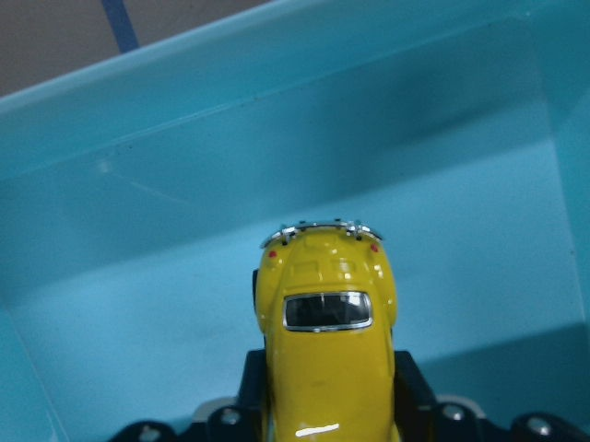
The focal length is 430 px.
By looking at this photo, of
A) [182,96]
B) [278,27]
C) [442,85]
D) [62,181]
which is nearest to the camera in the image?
[278,27]

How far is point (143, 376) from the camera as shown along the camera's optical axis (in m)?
0.237

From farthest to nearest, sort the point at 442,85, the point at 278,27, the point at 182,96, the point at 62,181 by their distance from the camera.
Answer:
the point at 62,181 → the point at 442,85 → the point at 182,96 → the point at 278,27

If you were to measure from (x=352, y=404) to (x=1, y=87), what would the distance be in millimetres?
225

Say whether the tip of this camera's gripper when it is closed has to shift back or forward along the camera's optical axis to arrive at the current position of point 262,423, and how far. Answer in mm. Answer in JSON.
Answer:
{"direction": "back", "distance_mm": 38}

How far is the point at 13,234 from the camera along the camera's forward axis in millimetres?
226

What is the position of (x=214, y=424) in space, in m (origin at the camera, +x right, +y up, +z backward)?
(-0.022, -0.052, -0.107)

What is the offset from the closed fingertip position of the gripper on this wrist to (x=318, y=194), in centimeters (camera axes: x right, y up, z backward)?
(-0.2, 7.2, -5.1)

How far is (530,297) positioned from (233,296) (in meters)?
0.152

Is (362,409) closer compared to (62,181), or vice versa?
(362,409)

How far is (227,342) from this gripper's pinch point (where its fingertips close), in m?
0.086

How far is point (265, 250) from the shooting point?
140 mm

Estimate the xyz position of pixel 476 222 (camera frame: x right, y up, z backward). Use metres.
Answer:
(0.087, -0.002, -0.210)

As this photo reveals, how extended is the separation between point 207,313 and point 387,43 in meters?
0.159

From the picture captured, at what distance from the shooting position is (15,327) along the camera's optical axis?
0.236 metres

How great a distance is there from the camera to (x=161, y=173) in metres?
0.213

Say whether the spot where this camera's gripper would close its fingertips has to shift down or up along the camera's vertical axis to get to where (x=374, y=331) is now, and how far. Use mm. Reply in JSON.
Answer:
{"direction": "up", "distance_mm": 27}

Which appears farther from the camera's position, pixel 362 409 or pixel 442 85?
pixel 442 85

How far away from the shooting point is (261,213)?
0.213m

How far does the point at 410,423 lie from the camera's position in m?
0.126

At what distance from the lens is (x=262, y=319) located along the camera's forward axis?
0.134 m

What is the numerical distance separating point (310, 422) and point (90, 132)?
147mm

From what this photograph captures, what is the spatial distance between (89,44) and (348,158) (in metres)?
0.137

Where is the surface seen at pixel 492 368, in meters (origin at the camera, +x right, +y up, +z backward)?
(0.102, -0.080, -0.225)

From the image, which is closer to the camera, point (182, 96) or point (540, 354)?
point (182, 96)

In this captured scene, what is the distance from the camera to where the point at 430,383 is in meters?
0.228

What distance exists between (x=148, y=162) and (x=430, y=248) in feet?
0.483
